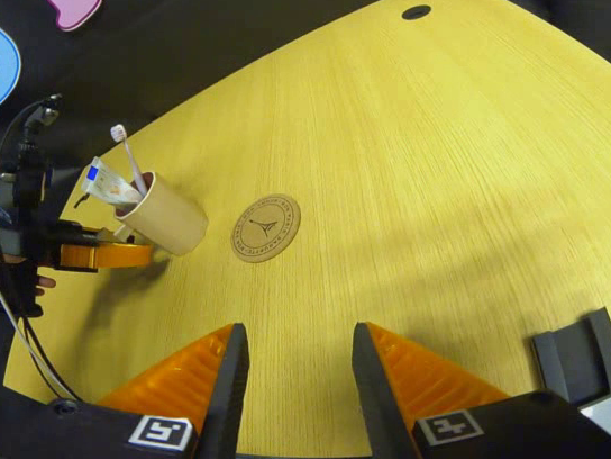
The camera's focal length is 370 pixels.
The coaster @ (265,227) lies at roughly 389 millimetres from the camera.
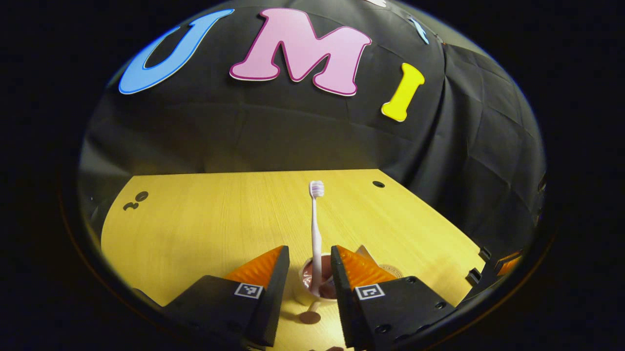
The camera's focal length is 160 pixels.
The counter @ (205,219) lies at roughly 275 millimetres from the camera.
